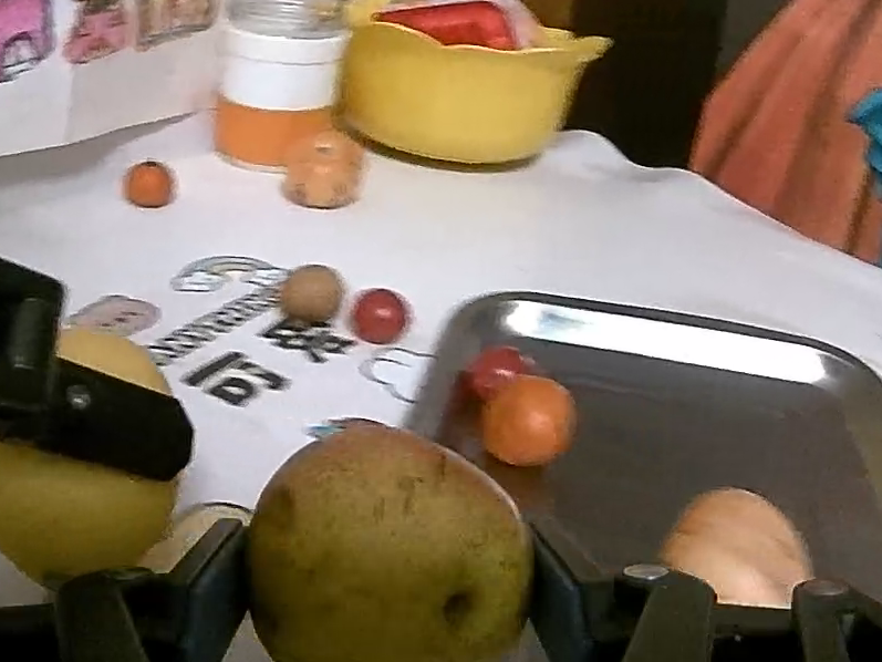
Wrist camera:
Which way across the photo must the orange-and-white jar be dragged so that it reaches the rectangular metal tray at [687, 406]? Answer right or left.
Right

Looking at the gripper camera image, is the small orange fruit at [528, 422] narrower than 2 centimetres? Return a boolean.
False

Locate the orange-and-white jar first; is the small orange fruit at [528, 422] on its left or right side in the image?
Right

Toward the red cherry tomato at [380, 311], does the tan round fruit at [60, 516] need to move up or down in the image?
Up

